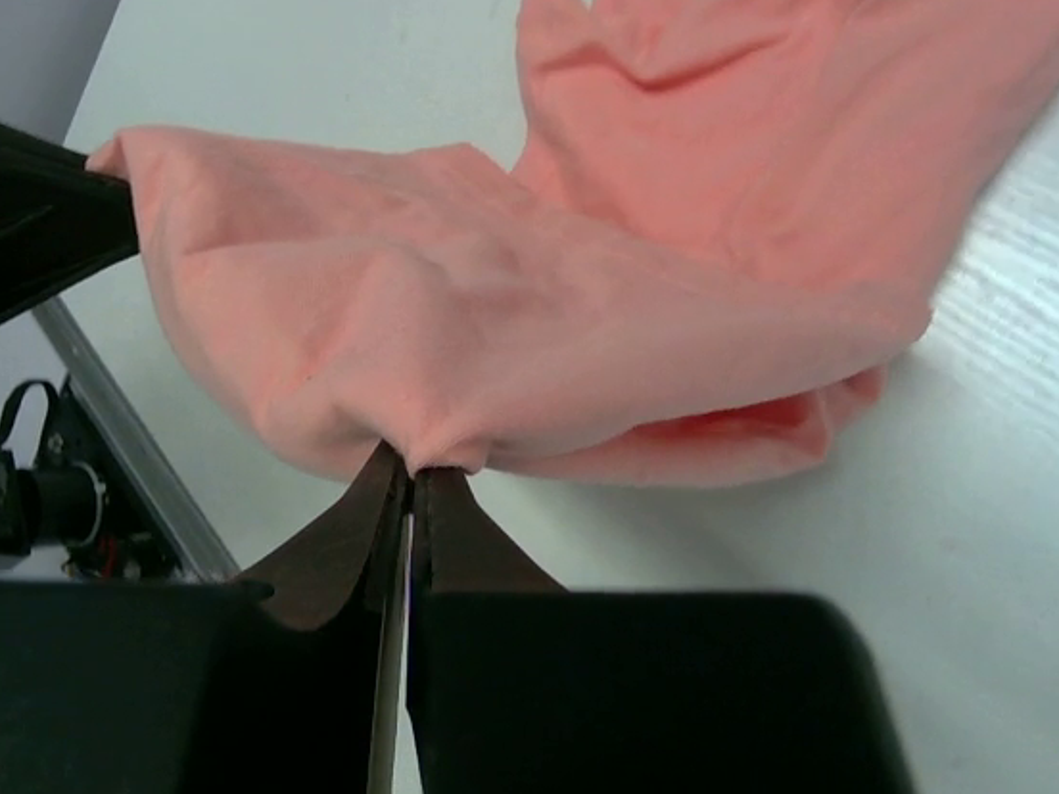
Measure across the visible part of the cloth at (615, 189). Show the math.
Actual size ≈ 28.9 cm
Opposite edges: (133, 189), (979, 189)
Size in the image = 979 - 133 = 846 px
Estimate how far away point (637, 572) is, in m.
0.345
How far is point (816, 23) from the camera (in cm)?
30.1
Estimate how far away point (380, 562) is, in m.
0.087
